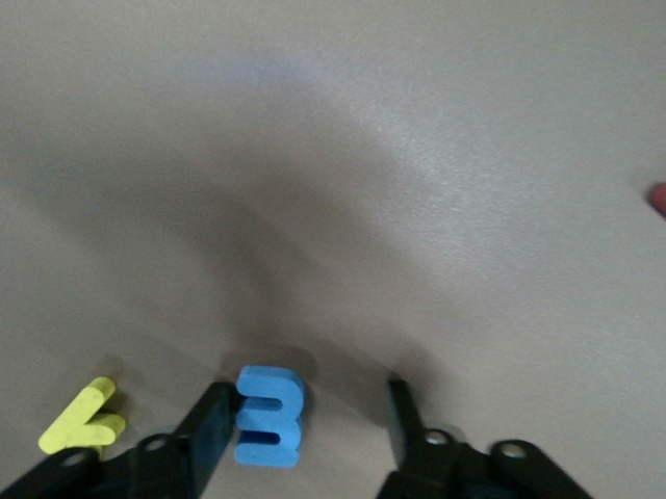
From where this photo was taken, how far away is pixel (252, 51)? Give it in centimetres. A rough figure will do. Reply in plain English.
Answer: In camera coordinates, pixel (252, 51) has a depth of 13 cm.
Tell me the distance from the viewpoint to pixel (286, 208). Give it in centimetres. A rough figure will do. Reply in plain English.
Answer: Pixel (286, 208) is at a depth of 14 cm.
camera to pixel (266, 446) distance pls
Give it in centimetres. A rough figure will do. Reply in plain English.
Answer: The camera sees pixel (266, 446) at a depth of 14 cm.
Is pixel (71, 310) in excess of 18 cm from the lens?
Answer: No.
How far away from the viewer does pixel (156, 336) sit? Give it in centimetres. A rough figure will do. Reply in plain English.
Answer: From the lens, pixel (156, 336) is about 14 cm away.
